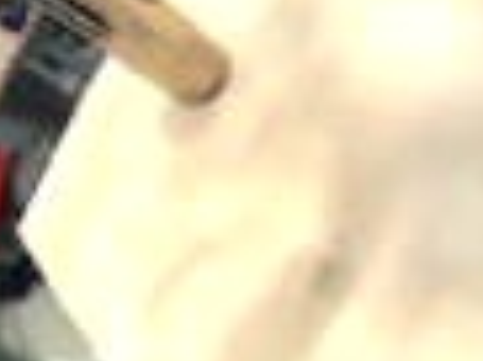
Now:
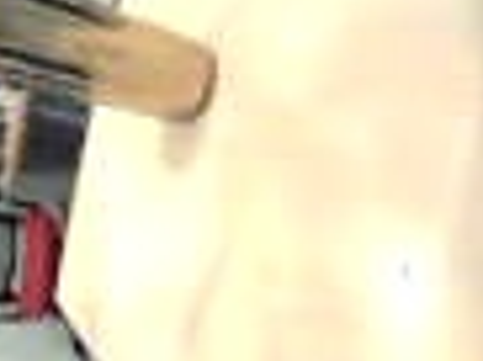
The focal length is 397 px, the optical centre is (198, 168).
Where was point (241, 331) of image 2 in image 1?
[208, 271]
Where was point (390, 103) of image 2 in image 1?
[358, 130]
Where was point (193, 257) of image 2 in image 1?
[178, 210]
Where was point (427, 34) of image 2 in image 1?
[395, 91]
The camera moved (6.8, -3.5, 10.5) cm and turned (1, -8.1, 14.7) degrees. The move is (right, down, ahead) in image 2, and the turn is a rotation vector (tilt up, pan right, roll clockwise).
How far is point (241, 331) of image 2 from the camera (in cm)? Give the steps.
Same point in image 1: (208, 271)
Lens distortion: too large to triangulate
Depth: about 34.5 cm
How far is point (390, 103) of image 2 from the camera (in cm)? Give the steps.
Same point in image 1: (358, 130)
Lens distortion: too large to triangulate
Depth: about 26.7 cm
